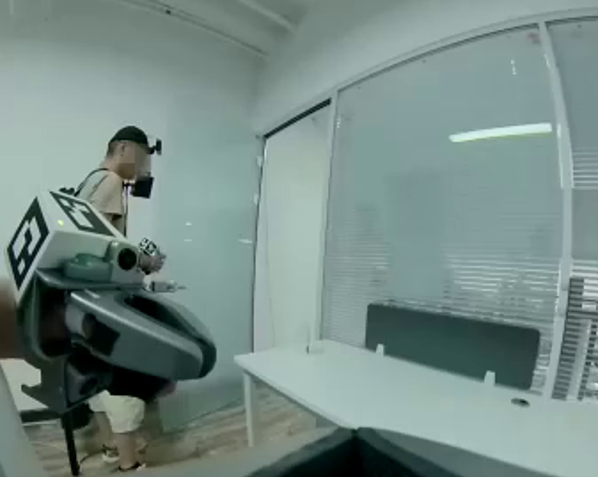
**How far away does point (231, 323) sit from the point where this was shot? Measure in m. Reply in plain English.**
Point (231, 323) has a depth from the camera of 2.22 m.

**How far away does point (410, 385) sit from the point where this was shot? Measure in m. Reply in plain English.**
Point (410, 385) has a depth from the camera of 0.78 m.

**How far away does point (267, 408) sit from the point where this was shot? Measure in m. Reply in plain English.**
Point (267, 408) has a depth from the camera of 1.87 m.

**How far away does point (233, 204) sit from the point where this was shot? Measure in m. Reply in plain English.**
Point (233, 204) has a depth from the camera of 2.37 m.

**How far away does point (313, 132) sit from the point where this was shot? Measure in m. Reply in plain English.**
Point (313, 132) has a depth from the camera of 1.91 m.

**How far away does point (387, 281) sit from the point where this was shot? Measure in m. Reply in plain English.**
Point (387, 281) has a depth from the camera of 1.22 m.

